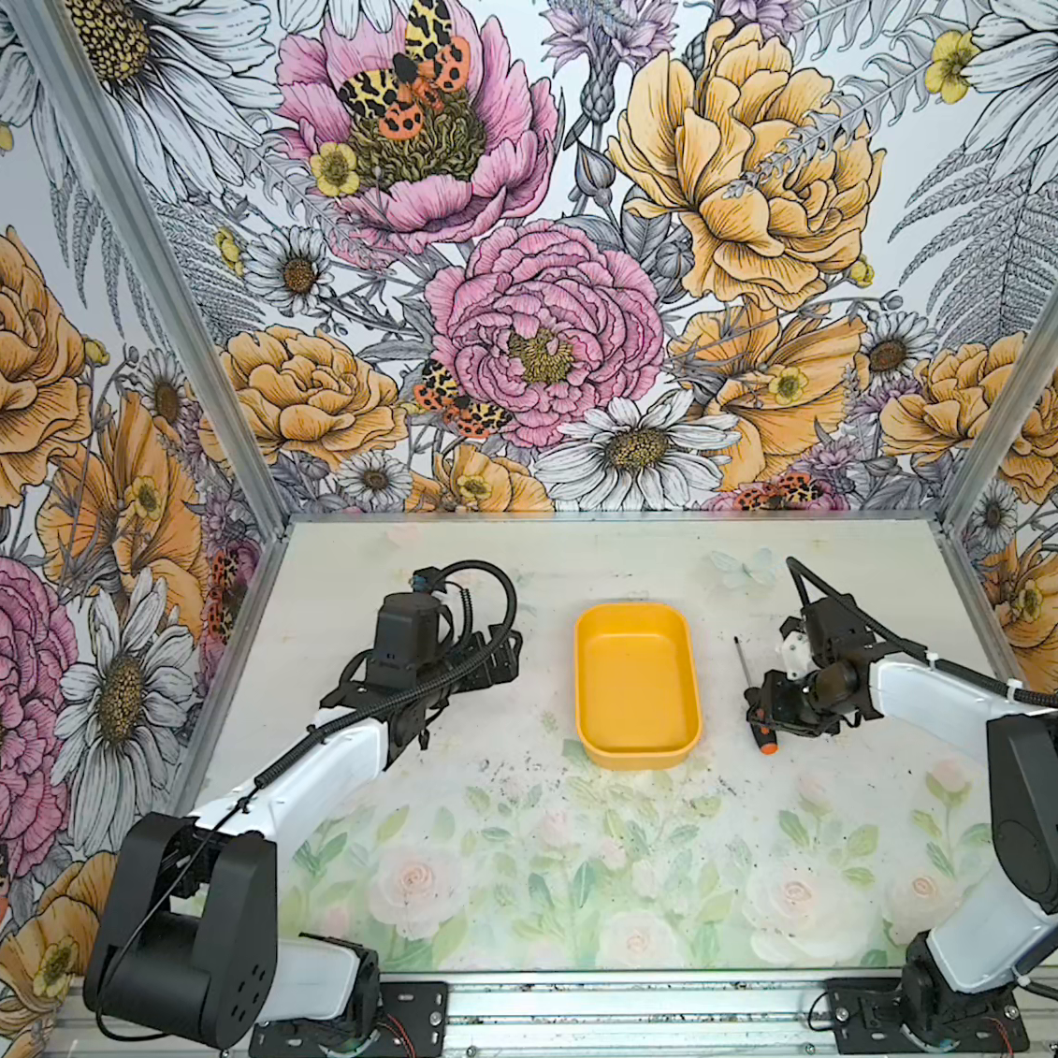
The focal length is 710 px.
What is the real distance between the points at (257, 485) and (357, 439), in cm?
19.5
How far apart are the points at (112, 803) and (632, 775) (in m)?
0.633
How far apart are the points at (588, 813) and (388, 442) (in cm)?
67.0
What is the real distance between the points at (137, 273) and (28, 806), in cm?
64.1
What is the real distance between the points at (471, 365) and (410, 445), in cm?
19.1
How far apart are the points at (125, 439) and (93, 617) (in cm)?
22.6
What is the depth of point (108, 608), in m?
0.844
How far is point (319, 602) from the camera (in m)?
1.124
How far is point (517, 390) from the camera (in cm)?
108.5
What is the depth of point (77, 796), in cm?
79.0
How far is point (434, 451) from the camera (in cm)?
118.0
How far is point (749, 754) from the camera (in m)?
0.953
